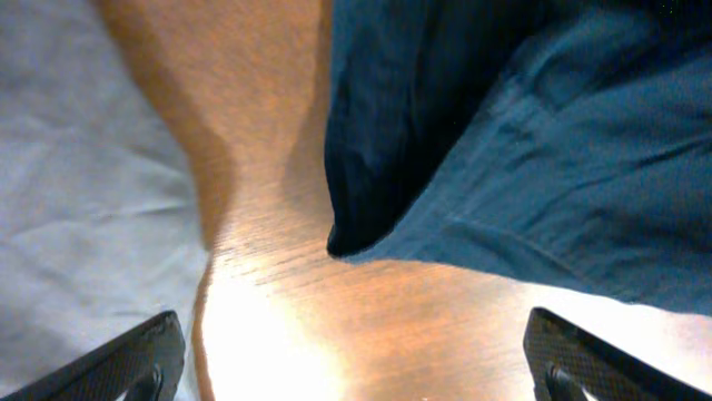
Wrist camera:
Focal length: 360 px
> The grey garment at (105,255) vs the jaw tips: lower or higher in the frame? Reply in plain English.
The grey garment at (105,255) is higher in the frame.
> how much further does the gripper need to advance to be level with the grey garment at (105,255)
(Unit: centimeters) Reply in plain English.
Projected onto the approach axis, the distance from the fingertips to the grey garment at (105,255) comes to 7.9 centimeters.
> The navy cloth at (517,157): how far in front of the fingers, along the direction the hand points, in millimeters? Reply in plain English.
The approach depth from the fingertips to the navy cloth at (517,157) is about 106 millimeters.
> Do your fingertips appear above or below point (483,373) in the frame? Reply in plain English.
The fingertips appear above point (483,373) in the frame.
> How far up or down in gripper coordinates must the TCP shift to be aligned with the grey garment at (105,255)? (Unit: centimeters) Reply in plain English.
The gripper's vertical error to the grey garment at (105,255), expressed in its own frame, is 3.1 centimeters down.
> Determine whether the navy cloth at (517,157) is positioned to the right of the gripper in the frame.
yes
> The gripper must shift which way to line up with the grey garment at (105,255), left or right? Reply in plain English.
The grey garment at (105,255) lies to the gripper's left.
